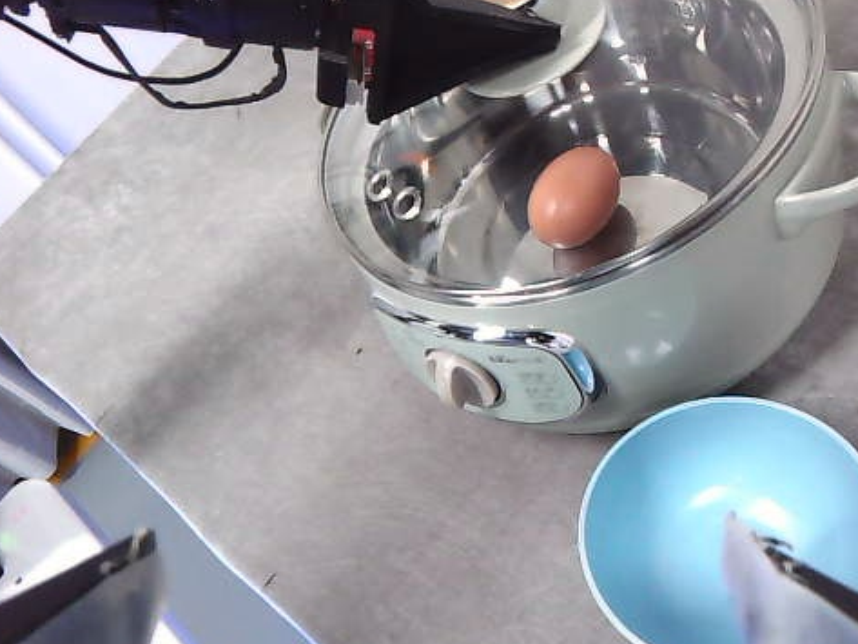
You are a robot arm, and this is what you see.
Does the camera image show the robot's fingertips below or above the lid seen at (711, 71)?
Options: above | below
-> below
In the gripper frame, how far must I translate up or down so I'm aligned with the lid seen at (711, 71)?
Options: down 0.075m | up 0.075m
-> up 0.075m
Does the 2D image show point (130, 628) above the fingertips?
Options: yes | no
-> no
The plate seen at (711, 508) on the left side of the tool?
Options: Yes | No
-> No
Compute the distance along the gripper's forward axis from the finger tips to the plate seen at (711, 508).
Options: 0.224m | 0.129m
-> 0.224m
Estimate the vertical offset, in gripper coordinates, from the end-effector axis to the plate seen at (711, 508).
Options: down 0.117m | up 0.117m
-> down 0.117m
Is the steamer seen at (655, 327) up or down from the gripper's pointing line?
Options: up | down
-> down
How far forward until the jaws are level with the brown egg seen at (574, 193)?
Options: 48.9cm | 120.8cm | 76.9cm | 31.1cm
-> 31.1cm
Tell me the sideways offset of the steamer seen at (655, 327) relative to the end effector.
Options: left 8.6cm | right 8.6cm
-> right 8.6cm
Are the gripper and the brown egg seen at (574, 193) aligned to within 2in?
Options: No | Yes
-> No
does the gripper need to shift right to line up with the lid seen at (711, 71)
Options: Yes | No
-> Yes
